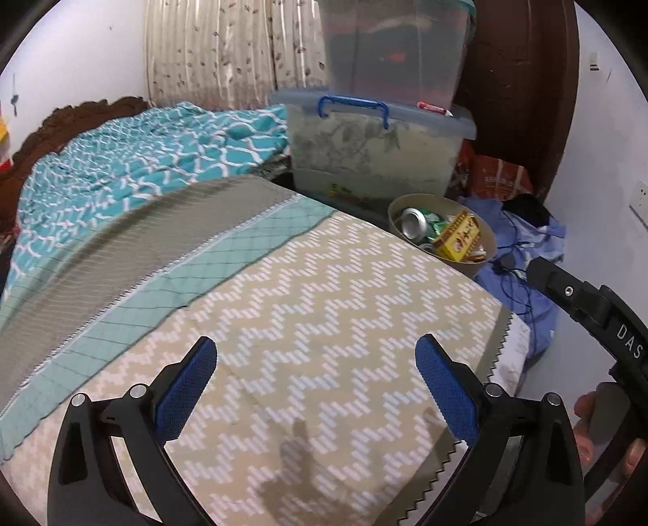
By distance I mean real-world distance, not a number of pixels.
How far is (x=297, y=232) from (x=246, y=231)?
0.253 feet

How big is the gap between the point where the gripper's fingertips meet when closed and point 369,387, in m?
0.10

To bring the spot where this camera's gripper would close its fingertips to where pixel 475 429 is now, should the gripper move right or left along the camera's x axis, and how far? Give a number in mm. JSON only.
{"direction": "right", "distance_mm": 48}

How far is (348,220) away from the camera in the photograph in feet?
1.21

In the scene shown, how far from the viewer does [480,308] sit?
251 mm

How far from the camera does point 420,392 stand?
0.19m

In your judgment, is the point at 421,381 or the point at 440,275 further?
the point at 440,275

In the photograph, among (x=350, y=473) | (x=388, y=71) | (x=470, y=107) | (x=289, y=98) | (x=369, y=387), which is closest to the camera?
(x=350, y=473)

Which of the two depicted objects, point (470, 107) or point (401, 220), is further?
point (470, 107)

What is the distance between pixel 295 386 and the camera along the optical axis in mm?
197

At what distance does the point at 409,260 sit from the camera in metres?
0.31

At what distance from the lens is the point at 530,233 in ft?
2.12

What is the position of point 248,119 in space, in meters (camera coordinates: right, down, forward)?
(-0.254, -0.560, 0.764)

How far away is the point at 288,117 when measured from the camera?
527mm

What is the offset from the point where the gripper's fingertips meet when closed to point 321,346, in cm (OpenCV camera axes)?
(0.3, 3.4, 9.6)

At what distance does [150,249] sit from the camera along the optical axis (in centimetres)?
33.5

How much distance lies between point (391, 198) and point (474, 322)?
0.37 metres

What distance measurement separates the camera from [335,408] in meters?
0.18

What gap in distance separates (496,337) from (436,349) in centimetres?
20.7

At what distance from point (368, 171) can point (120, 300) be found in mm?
532

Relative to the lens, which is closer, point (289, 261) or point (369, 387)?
point (369, 387)

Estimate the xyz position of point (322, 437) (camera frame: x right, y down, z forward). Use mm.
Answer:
(4, 130, 165)

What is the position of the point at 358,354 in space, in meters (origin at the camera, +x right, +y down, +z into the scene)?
(0.037, 0.076, 0.220)

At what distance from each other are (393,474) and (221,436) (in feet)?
0.46

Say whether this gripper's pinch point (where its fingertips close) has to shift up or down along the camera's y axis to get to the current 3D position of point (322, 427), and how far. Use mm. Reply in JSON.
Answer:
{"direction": "down", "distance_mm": 89}

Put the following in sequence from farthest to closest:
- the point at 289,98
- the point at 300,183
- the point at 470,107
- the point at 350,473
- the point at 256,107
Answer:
the point at 256,107 > the point at 470,107 > the point at 300,183 > the point at 289,98 > the point at 350,473

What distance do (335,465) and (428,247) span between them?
34.4 centimetres
